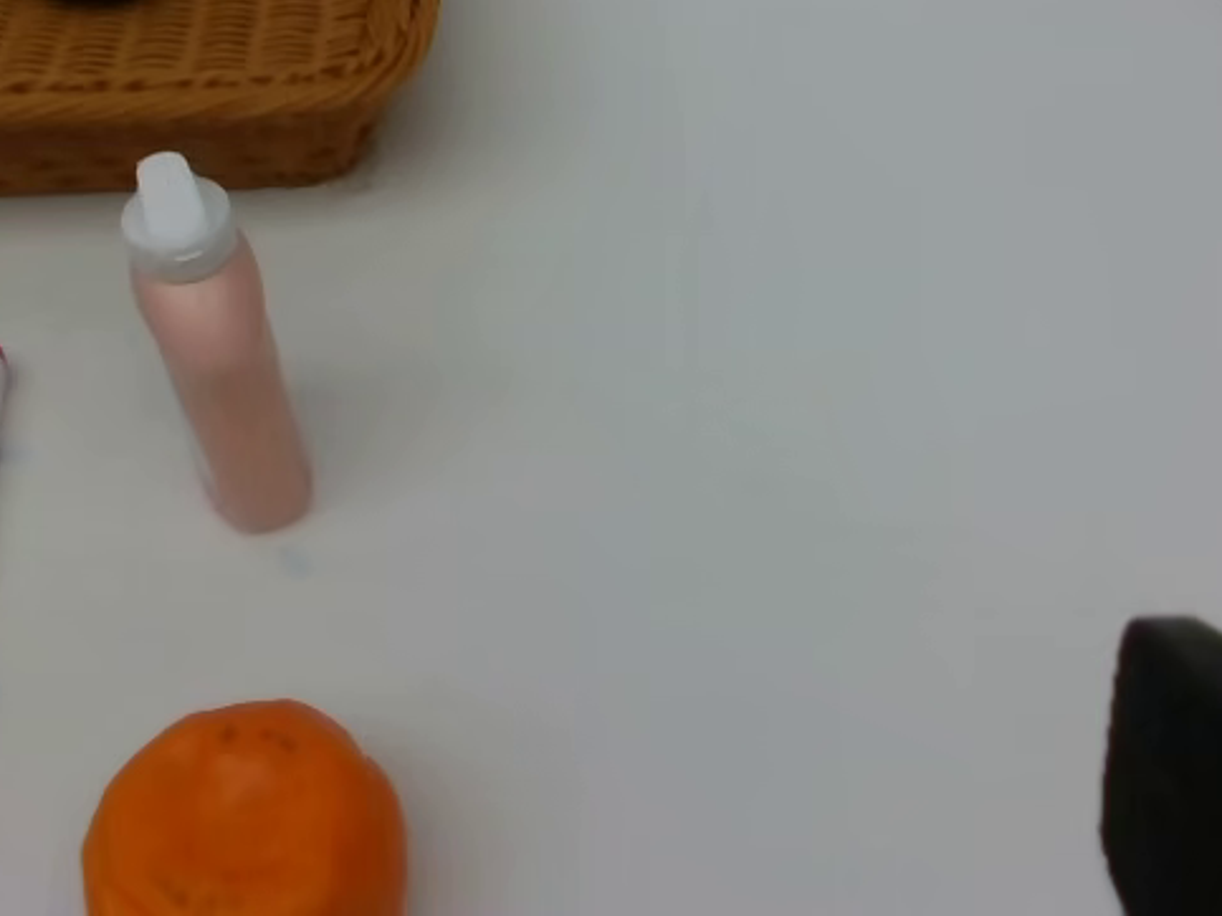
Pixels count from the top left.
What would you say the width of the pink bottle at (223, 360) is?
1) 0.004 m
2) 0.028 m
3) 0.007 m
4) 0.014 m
2) 0.028 m
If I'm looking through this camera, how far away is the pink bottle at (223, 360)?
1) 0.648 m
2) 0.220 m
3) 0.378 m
3) 0.378 m
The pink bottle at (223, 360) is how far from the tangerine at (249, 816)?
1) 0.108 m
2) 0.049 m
1) 0.108 m
